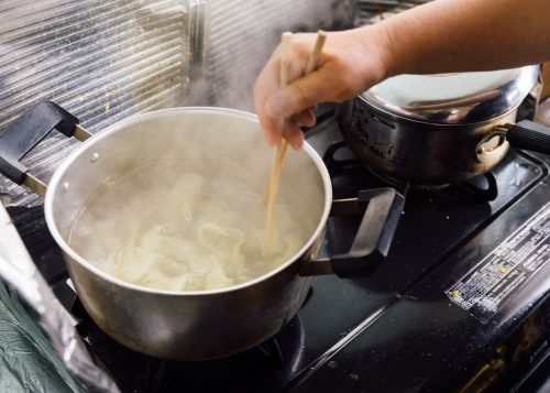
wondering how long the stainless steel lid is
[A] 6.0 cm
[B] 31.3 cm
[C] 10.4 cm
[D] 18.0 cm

[D] 18.0 cm

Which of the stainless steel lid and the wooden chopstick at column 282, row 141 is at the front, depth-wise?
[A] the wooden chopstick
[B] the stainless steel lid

[A] the wooden chopstick

